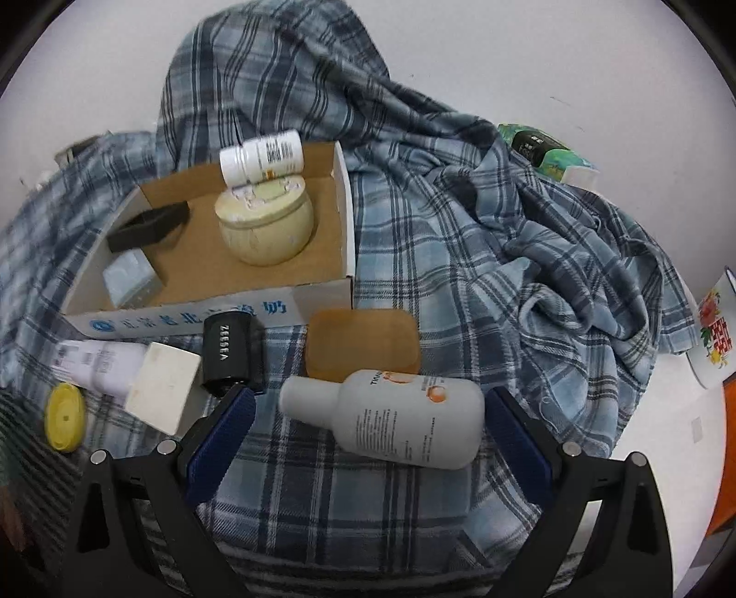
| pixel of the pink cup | Not in frame. |
| viewer distance to the white lotion bottle near [391, 414] | 9.7 centimeters. |
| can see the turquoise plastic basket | No. |
| brown soap-like block in view | Yes. |
| sensor-to-black cylinder distance | 12.7 centimeters. |
